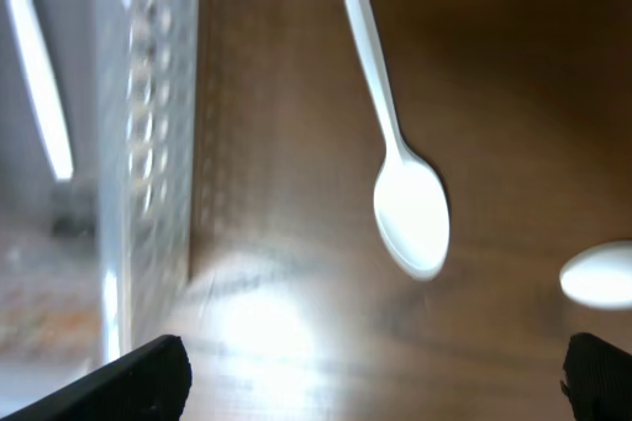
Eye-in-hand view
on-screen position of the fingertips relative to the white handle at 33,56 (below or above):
below
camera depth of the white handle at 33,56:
188mm
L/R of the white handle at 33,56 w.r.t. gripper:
left
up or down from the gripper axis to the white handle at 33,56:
up
